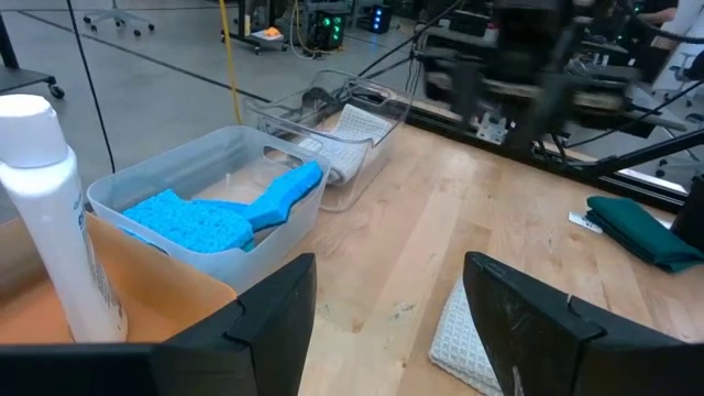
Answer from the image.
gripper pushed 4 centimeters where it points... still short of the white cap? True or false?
true

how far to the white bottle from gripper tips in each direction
left: 16.5 centimeters, up: 0.6 centimeters and forward: 6.9 centimeters

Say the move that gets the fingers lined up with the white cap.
left: 16.4 centimeters and up: 2.4 centimeters

